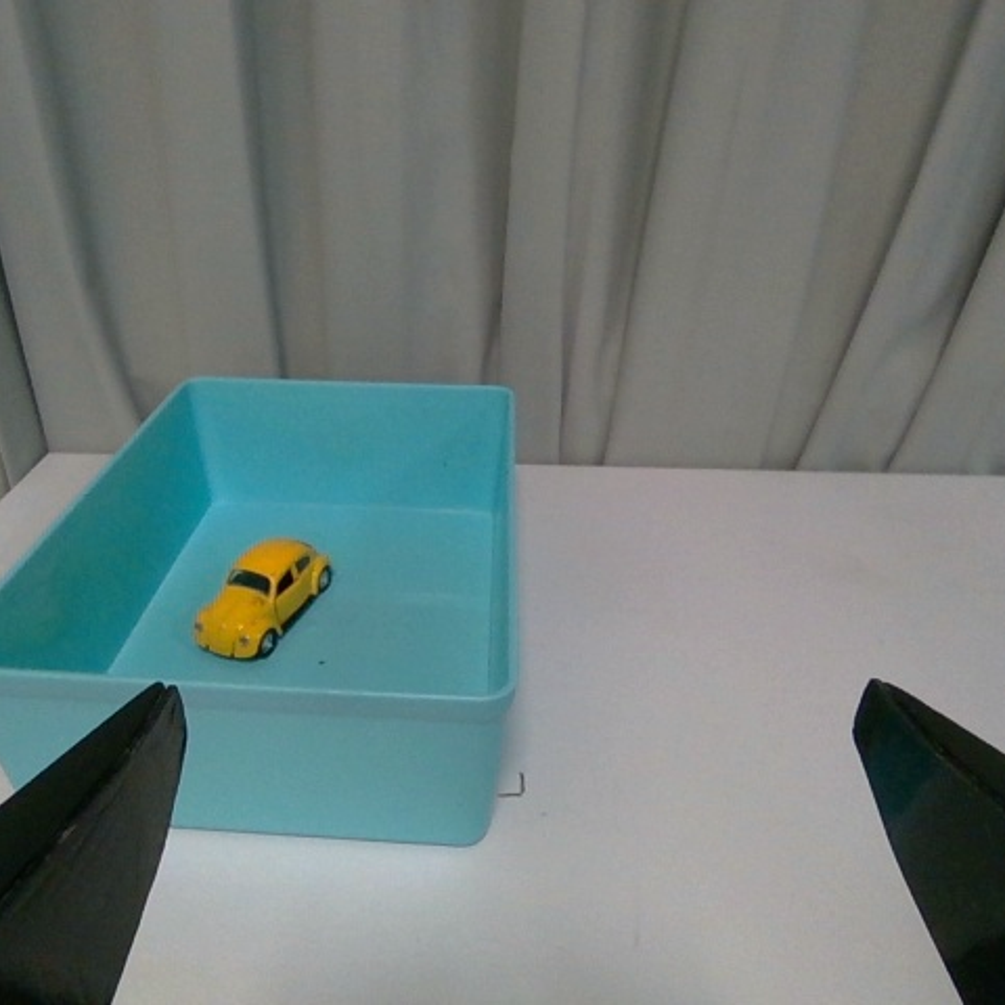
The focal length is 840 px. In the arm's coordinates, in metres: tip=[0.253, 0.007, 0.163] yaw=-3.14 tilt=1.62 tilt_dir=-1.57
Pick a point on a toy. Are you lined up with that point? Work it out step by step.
Toy: pixel (262, 597)
Going straight down, the gripper lands: below the picture
Gap right in the picture ≈ -0.101 m
Gap up in the picture ≈ 0.319 m
Picture right, in the arm's axes = (cos(yaw), sin(yaw)) = (cos(-3.14), sin(-3.14)) = (-1.000, -0.002)
Picture up, in the arm's axes = (-sin(yaw), cos(yaw)) = (0.002, -1.000)
Move = gap right · picture right + gap up · picture up = -0.101 · (-1.000, -0.002) + 0.319 · (0.002, -1.000) = (0.102, -0.319) m
Target = tip + move = (0.253, 0.007) + (0.102, -0.319) = (0.355, -0.312) m
Distance to move = √(0.102² + (-0.319)²) = 0.335 m
Lined up (within 0.02 m)? 0.335 ≥ 0.02, so no
